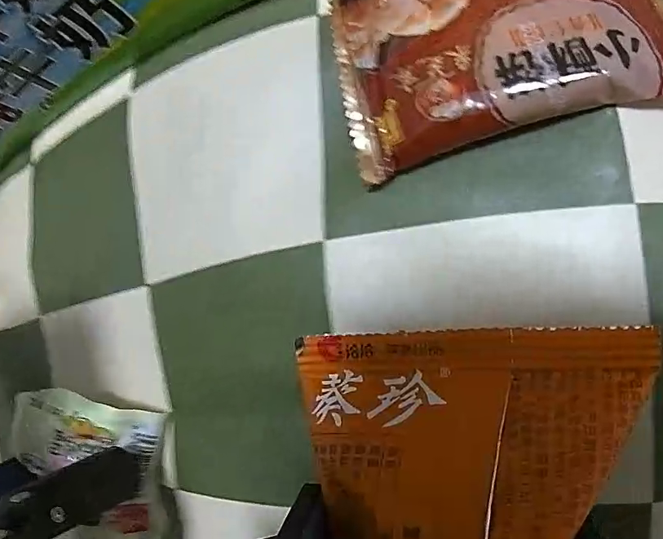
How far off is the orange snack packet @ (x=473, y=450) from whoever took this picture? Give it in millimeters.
Somewhere near 85 mm.
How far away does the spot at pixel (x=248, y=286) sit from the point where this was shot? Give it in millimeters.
Close to 155 mm.
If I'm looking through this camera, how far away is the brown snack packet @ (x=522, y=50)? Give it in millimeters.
The camera is 116 mm from the brown snack packet @ (x=522, y=50).
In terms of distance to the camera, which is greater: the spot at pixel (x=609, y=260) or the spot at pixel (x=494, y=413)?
It's the spot at pixel (x=609, y=260).
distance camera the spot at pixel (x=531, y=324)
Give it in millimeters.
Maybe 114 mm.
